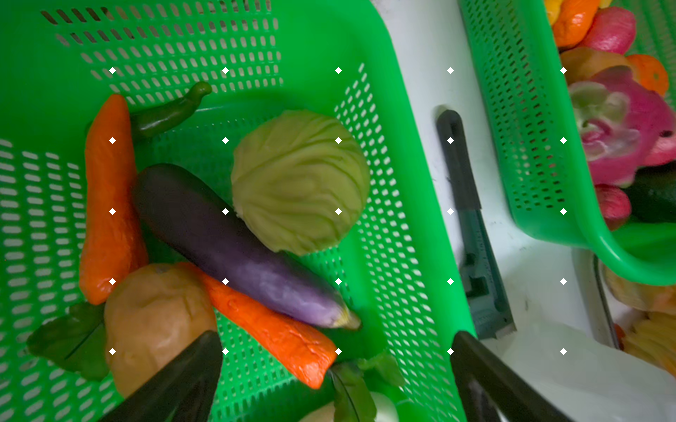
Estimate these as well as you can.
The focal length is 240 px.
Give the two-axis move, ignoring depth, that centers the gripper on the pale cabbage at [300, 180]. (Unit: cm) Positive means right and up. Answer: (-2.1, 4.1)
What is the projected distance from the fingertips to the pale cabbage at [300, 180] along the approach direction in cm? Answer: 7.0
